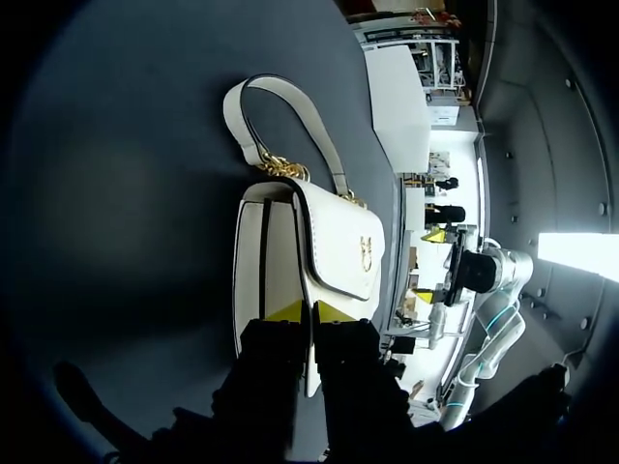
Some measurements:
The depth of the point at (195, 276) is 4.2 inches.
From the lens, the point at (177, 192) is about 3.7 inches away.
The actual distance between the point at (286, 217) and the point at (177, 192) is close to 2.6 inches.
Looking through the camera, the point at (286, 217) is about 4.7 inches away.
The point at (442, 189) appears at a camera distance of 167.5 inches.
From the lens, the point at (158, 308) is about 3.2 inches away.
